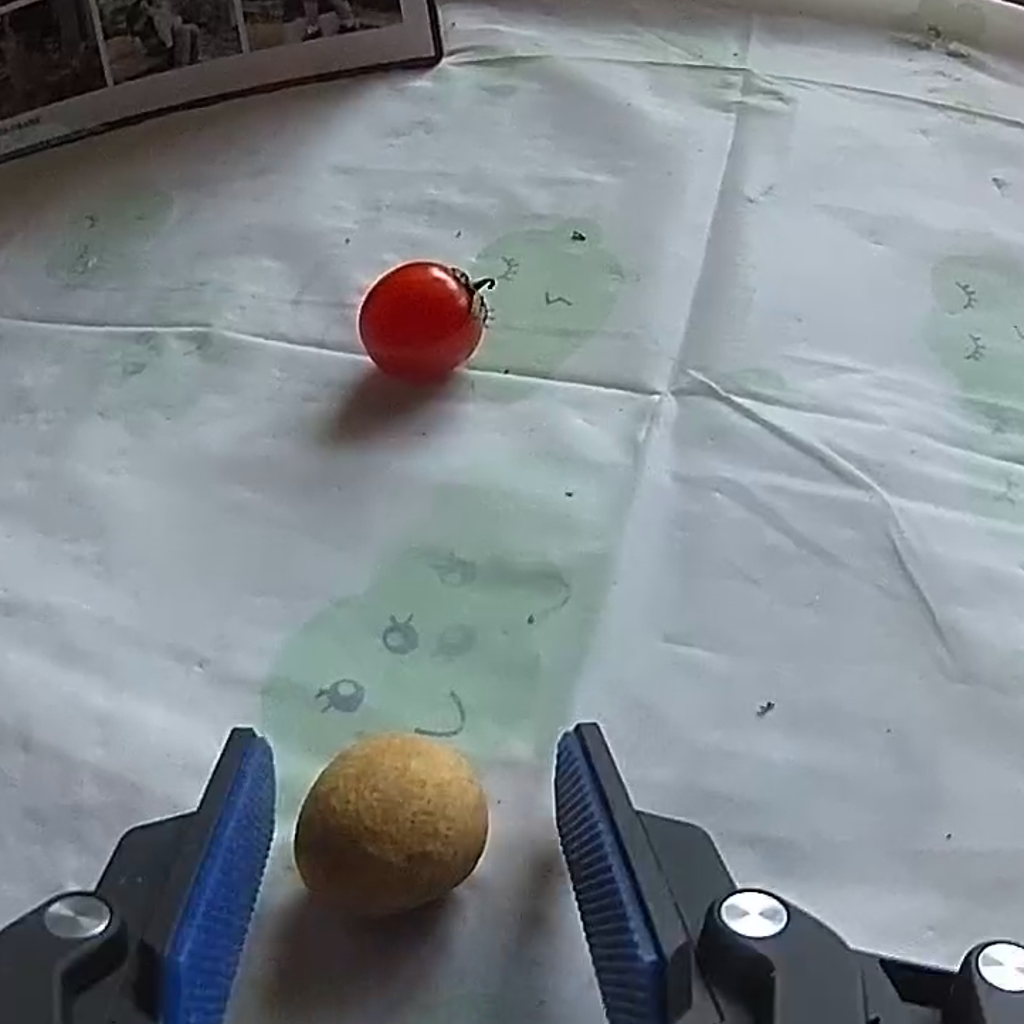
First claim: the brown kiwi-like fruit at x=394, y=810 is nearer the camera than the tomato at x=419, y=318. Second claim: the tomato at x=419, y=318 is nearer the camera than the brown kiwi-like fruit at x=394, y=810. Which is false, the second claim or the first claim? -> The second claim.
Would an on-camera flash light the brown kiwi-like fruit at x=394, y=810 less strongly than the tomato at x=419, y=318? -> No.
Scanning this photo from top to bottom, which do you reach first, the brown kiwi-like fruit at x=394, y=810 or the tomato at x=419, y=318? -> The tomato.
